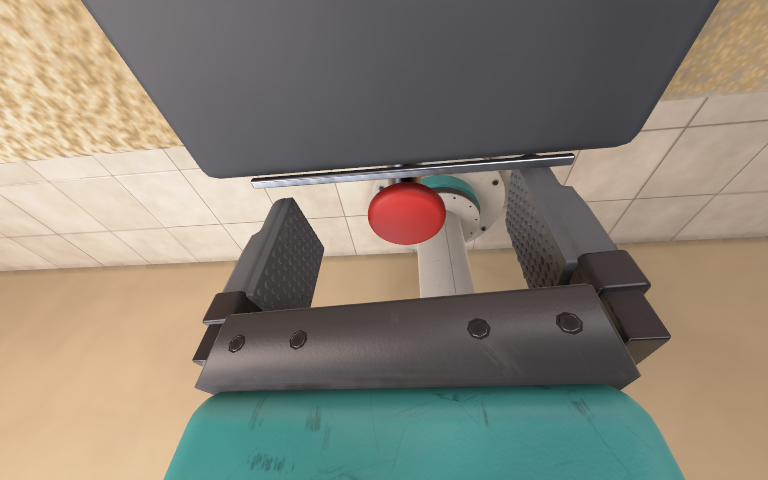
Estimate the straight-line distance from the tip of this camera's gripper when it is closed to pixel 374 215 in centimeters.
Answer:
1.6

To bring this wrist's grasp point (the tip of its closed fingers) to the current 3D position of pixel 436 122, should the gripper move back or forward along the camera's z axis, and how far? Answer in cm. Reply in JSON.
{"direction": "back", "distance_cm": 4.2}

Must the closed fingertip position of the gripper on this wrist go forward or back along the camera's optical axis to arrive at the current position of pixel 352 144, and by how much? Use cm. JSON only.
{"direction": "back", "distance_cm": 3.6}

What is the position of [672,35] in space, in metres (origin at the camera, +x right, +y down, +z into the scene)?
(0.073, -0.052, 0.069)

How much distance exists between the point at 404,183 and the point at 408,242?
32 millimetres

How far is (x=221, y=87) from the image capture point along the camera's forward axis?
8.2 cm

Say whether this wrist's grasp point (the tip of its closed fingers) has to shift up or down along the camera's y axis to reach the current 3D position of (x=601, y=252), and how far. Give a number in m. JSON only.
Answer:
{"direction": "down", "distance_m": 0.017}

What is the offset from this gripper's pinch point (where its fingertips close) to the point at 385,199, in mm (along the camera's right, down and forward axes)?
(-8, -3, -15)

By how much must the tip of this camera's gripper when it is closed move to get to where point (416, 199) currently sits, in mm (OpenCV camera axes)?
(5, -3, -16)

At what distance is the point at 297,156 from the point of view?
9.9 cm

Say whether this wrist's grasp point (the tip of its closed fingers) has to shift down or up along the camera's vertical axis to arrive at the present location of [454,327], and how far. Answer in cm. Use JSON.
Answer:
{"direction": "down", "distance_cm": 3.4}

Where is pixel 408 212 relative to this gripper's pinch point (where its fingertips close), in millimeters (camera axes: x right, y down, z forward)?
(2, 2, -10)

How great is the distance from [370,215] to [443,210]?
32 mm

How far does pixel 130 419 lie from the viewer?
1032mm

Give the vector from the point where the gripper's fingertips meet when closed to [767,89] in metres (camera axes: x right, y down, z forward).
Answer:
(0.177, -0.059, 0.002)

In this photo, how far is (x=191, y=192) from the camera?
3.819ft

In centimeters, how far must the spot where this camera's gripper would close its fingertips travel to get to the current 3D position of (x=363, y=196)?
103.6

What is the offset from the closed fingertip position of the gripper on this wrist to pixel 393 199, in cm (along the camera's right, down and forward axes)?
(-0.5, -0.3, -1.5)

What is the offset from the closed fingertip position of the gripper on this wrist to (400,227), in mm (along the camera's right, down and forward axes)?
(-1, 8, -3)

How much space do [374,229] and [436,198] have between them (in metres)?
0.032
